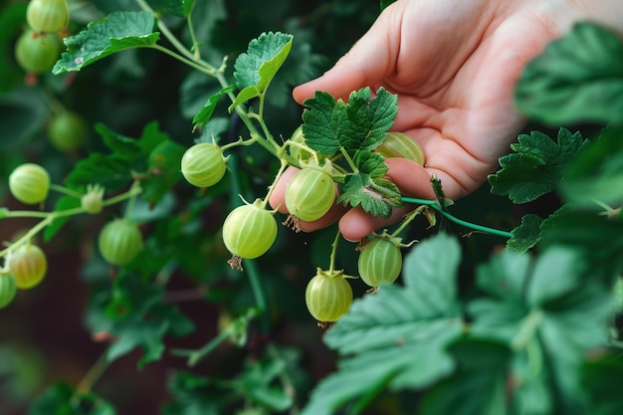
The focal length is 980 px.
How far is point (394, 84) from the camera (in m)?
0.40
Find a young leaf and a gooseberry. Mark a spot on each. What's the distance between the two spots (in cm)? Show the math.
Young leaf: at (106, 39), depth: about 36.4 cm
Gooseberry: at (203, 164), depth: about 34.0 cm
Difference in the image plane: about 6.1 cm
Depth difference = 36.4 - 34.0 = 2.4 cm
Distance = sqrt(difference in the image plane^2 + depth difference^2) = sqrt(6.1^2 + 2.4^2) = 6.6 cm
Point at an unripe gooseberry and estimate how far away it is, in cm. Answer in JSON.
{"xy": [249, 231], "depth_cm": 33.0}
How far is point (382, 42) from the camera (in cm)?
37.1
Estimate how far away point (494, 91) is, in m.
0.36
